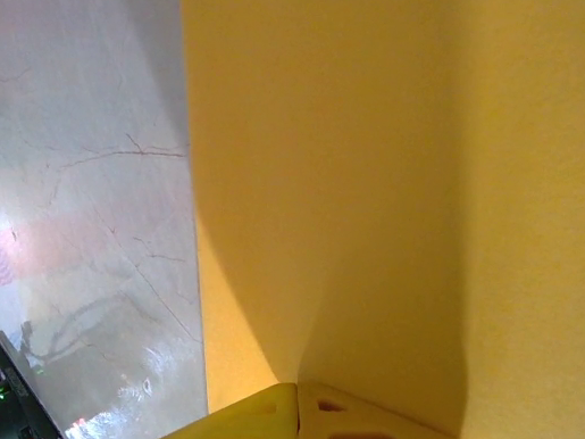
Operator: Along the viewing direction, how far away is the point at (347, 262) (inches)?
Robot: 2.9 in
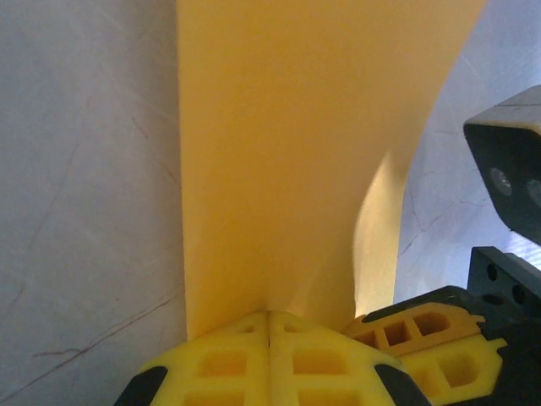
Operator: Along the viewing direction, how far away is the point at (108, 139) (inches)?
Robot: 2.2 in
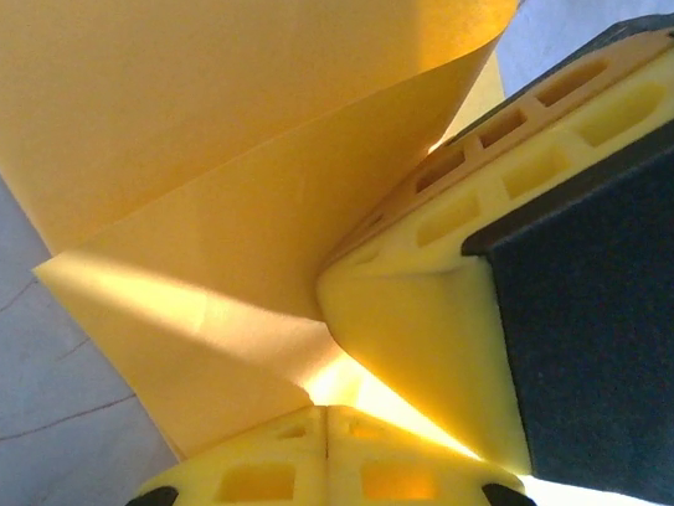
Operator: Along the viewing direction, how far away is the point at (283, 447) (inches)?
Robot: 2.9 in
